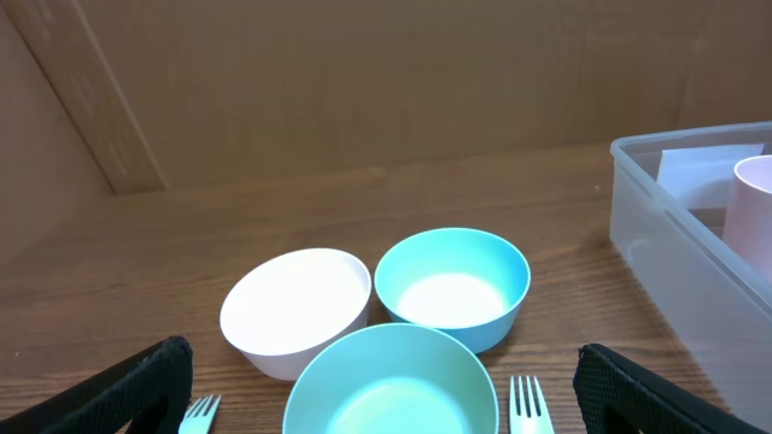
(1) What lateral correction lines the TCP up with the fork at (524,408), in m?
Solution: Right: 0.087 meters.
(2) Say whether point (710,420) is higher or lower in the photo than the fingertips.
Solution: Lower.
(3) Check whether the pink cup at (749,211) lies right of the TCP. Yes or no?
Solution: Yes.
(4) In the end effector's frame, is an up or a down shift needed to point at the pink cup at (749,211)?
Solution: Down.
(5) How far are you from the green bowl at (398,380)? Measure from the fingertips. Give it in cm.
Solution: 19.5 centimeters.
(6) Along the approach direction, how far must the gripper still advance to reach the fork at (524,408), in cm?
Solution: 9.8 centimeters.
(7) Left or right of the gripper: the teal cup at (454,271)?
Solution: Right.
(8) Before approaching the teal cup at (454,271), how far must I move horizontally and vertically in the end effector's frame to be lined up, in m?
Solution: Right: 0.063 meters, down: 0.136 meters.
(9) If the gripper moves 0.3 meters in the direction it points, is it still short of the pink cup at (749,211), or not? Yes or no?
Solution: No.
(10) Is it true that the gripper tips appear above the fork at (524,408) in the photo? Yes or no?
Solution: Yes.
